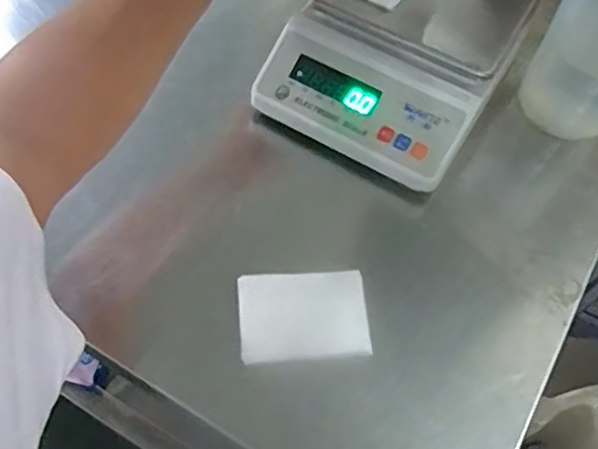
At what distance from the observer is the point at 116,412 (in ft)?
3.22

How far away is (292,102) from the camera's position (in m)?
0.57

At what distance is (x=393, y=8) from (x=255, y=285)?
0.915 feet

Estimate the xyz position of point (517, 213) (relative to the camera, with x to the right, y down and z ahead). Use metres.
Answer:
(0.249, -0.011, 0.721)

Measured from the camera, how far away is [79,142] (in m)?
0.40

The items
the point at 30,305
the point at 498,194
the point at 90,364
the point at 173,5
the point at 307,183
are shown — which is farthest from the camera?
the point at 90,364

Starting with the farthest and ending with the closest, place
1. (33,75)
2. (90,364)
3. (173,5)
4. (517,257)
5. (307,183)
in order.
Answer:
(90,364), (307,183), (517,257), (173,5), (33,75)

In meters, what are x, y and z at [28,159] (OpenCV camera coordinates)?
(-0.166, -0.039, 0.377)

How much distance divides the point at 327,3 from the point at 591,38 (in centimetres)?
22.8

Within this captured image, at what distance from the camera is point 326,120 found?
0.56m

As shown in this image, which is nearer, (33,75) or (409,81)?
(33,75)

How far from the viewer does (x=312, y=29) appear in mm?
573

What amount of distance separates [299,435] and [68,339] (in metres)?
0.20

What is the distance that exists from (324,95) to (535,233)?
45.1 cm

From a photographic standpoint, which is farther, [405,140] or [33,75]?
[405,140]

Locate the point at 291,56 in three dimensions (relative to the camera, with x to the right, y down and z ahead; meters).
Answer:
(-0.007, -0.151, 0.571)

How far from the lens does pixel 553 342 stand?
0.50 m

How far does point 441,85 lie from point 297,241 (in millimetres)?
202

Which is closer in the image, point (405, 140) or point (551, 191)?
point (405, 140)

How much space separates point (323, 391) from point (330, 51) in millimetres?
300

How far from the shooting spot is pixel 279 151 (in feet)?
2.01

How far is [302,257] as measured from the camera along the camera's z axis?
0.64 meters

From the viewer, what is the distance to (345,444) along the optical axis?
0.46 meters
